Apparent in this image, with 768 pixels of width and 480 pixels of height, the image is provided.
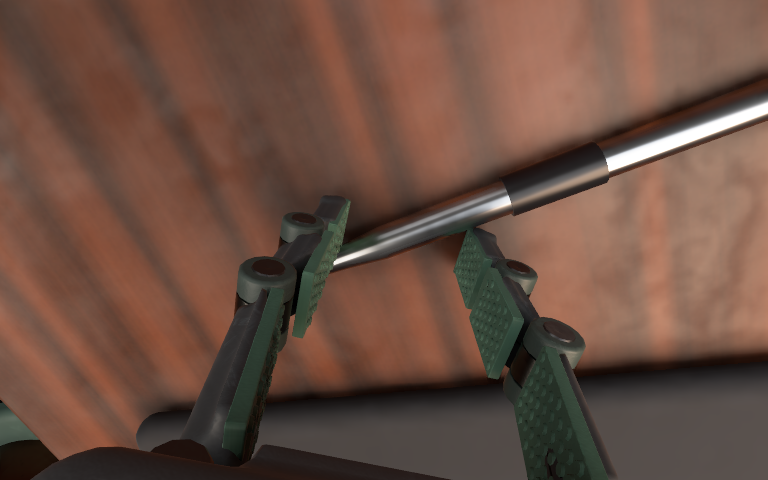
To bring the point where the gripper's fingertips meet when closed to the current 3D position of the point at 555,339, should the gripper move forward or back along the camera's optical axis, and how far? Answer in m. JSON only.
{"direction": "back", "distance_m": 0.059}

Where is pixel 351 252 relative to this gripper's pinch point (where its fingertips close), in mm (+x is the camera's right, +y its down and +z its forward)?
(-24, -1, 16)

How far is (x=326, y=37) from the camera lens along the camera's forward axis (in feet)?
0.529

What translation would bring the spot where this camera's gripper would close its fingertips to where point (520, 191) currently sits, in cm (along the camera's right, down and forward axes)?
(4.9, -2.7, -0.3)

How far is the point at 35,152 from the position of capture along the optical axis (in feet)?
0.606

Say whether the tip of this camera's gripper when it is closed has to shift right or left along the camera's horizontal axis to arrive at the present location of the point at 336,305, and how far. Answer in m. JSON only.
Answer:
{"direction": "left", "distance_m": 0.034}

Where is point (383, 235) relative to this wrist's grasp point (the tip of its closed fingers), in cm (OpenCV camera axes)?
(-0.9, -0.9, 1.1)

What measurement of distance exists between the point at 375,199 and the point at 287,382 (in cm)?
12.6

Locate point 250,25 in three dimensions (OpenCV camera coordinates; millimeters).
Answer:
(-54, -87, 160)

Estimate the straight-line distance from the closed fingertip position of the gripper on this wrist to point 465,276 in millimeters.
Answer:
29

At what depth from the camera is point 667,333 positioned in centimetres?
21.2

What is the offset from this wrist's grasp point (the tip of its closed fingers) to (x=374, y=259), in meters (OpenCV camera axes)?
(-0.013, 0.003, 0.016)

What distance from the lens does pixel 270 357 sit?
0.084 meters

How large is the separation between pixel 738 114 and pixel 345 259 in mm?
168

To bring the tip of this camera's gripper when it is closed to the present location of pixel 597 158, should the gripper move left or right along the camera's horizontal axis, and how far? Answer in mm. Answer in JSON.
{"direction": "right", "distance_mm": 78}

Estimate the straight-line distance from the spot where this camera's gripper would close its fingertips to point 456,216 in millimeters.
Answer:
29

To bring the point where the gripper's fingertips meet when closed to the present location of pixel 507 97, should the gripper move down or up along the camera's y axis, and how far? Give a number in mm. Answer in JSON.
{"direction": "up", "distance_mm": 67}

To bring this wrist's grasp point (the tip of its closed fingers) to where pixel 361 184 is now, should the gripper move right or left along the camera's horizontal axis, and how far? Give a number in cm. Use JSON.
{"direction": "left", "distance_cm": 1.9}

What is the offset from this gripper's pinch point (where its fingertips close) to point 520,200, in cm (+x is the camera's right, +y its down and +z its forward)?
(4.9, -2.3, -0.2)
